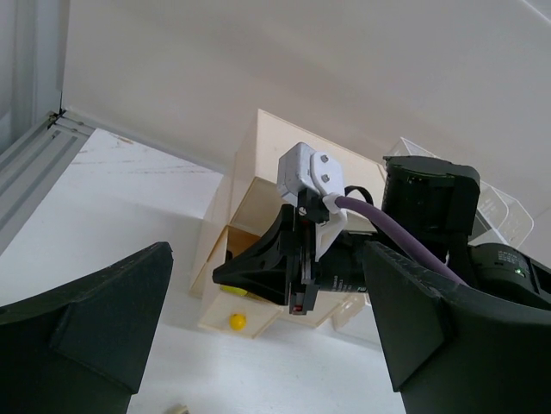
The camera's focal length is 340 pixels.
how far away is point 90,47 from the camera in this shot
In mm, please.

601 mm.

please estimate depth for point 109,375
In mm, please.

95 mm.

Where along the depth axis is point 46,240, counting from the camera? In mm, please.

457 mm.

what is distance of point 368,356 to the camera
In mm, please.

581 mm.

